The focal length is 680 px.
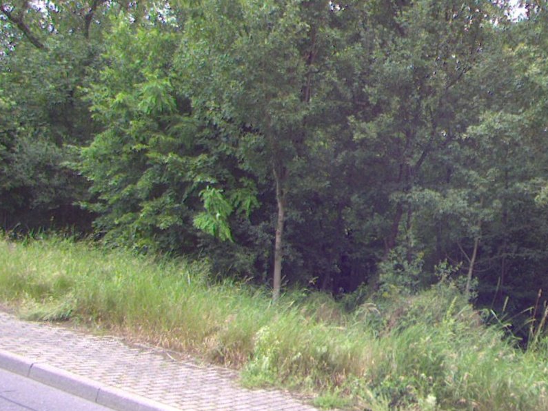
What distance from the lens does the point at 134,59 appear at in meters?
15.7

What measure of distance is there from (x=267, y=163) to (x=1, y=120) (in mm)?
8330

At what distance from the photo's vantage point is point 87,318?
888 cm

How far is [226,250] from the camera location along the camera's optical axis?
44.3ft

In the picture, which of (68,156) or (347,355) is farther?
(68,156)

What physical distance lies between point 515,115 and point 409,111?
8.31ft

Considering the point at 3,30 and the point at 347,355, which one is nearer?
the point at 347,355

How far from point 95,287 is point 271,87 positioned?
4.87 meters

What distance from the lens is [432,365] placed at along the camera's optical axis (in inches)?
221

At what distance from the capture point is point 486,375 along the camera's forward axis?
210 inches

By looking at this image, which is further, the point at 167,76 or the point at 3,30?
the point at 3,30

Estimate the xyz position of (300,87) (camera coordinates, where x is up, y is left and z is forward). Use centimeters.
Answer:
(191, -49, 1187)

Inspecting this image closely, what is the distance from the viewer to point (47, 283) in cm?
944

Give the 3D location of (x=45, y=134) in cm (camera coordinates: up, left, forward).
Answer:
(169, 564, 1886)

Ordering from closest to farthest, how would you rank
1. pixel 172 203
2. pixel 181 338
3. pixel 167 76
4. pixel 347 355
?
pixel 347 355, pixel 181 338, pixel 172 203, pixel 167 76

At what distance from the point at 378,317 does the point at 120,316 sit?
412cm

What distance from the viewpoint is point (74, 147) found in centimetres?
1702

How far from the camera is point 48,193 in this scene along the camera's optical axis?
18.6m

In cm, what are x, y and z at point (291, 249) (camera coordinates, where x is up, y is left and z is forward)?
(-85, -38, 1351)

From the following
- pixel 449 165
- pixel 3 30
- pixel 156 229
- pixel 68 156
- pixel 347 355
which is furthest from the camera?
pixel 3 30

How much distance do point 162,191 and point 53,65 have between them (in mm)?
5137

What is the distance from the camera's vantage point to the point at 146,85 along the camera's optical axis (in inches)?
612

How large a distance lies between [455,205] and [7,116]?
12196 millimetres
